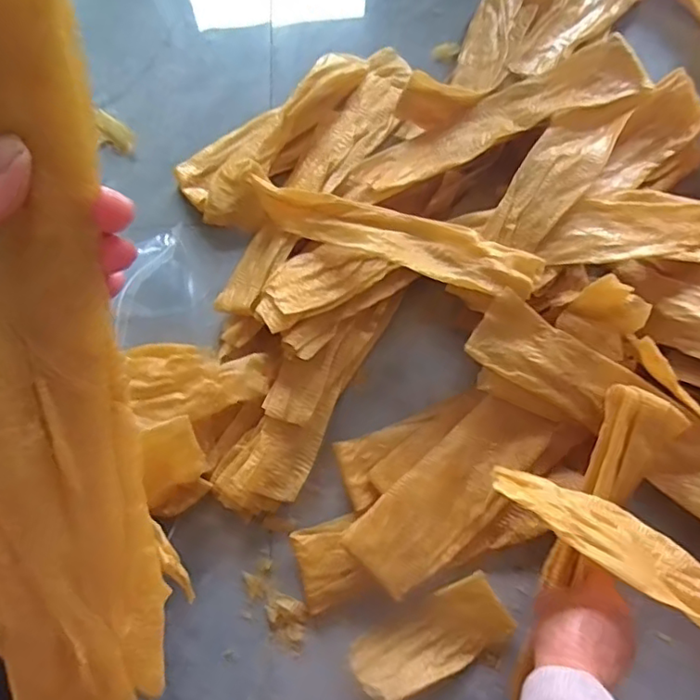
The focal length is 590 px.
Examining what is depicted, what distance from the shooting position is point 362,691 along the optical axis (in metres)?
0.566

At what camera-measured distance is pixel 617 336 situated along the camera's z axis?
611 millimetres

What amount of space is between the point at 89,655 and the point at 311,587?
1.131 ft

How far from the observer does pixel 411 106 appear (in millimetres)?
676

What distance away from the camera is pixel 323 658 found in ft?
1.938

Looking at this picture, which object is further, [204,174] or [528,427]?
[204,174]

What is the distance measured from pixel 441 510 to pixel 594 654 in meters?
0.189

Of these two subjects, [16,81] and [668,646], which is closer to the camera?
[16,81]

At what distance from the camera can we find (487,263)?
1.964ft

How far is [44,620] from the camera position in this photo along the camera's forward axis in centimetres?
26.2

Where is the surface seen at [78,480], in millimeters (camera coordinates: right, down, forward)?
(-118, 57, 253)

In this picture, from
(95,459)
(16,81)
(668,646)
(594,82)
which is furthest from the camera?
(594,82)

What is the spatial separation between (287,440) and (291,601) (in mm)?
167

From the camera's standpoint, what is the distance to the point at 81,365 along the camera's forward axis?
0.792 ft

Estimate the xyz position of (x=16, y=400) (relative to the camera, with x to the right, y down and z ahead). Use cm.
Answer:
(-13.2, 2.0, 23.1)

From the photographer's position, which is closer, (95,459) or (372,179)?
(95,459)

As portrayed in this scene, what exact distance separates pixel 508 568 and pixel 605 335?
0.264m

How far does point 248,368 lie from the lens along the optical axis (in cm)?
64.1

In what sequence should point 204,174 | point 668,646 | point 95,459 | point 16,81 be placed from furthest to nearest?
1. point 204,174
2. point 668,646
3. point 95,459
4. point 16,81

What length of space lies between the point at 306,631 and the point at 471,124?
1.911ft

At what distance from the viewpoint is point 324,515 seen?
2.137ft

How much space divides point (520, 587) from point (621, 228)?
15.38 inches

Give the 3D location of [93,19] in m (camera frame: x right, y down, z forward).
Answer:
(-0.387, -0.497, 0.882)
